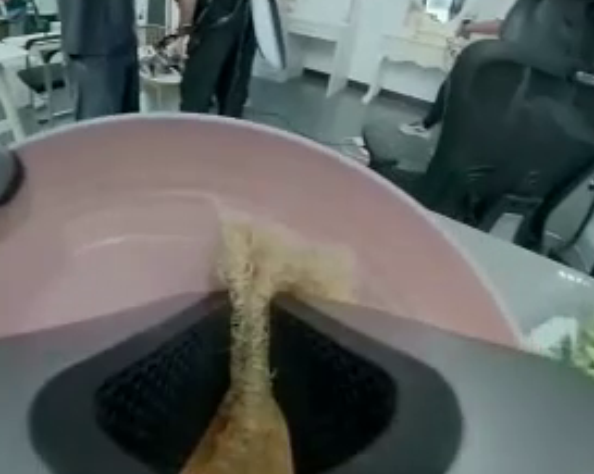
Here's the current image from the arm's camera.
<question>What is the distance between the camera and the sponge at (x=246, y=414)?</question>
<answer>12.2 centimetres</answer>
<question>What's the camera depth reading for the spot at pixel (x=240, y=298)?</question>
<answer>11.4 centimetres</answer>
<question>In terms of depth, which comes first from the camera: the spot at pixel (x=51, y=44) or the spot at pixel (x=114, y=327)?</question>
<answer>the spot at pixel (x=114, y=327)</answer>
<question>What's the range from the camera to the spot at pixel (x=305, y=116)?</question>
<answer>265.1 centimetres</answer>
<question>What's the z-distance of the spot at pixel (x=172, y=314) from the camera?</question>
<answer>9.4 centimetres</answer>
<question>How far does the spot at pixel (x=338, y=390) sit from the sponge at (x=246, y=414)?</question>
<answer>5.0 centimetres</answer>
<question>How far apart are the spot at pixel (x=51, y=44) and the spot at pixel (x=305, y=116) in real space, point to point?</question>
<answer>209.5 centimetres</answer>
<question>please estimate depth for the spot at pixel (x=338, y=390)</question>
<answer>9.0 centimetres</answer>
